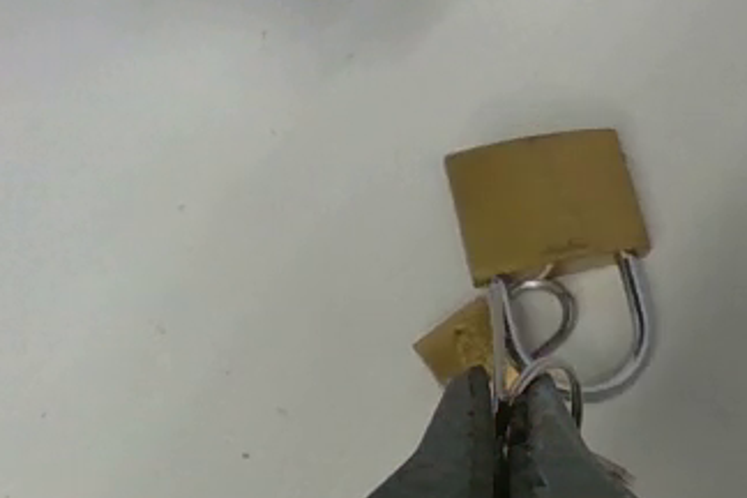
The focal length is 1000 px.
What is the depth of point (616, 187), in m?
0.371
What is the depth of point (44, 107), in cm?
44.8
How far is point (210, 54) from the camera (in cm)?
44.1
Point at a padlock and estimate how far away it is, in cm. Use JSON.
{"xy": [545, 192], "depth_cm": 37.1}
